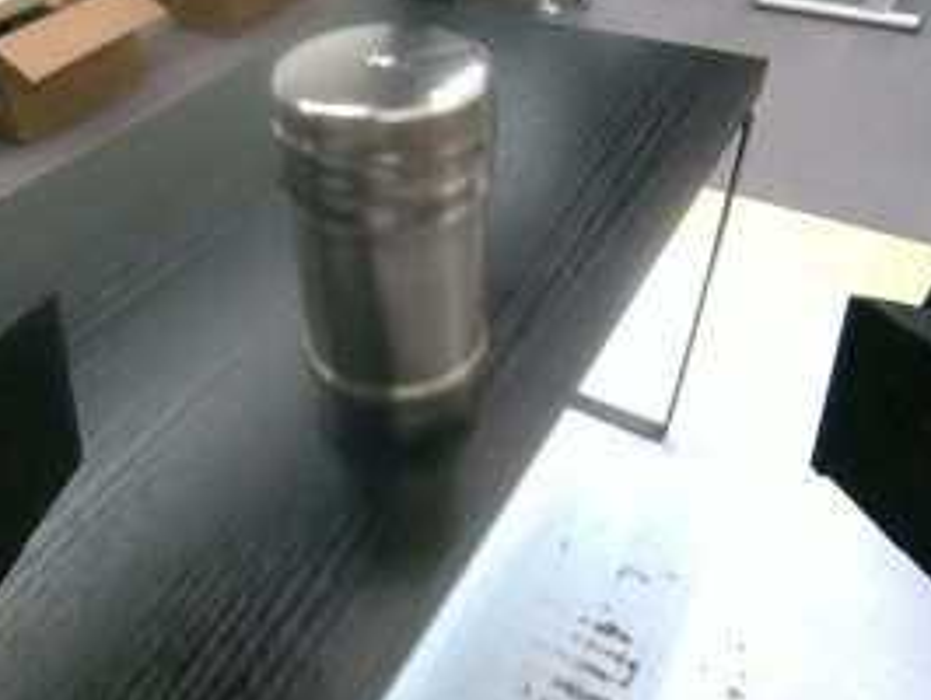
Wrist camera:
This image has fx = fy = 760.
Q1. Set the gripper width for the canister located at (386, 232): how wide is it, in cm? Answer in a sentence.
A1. The width of the canister located at (386, 232) is 3.5 cm.

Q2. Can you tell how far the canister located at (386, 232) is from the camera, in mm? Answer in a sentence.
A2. The estimated depth of the canister located at (386, 232) from the camera is 133 mm.

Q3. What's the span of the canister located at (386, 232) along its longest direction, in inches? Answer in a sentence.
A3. The object referred to as the canister located at (386, 232) is roughly 3.0 in long.

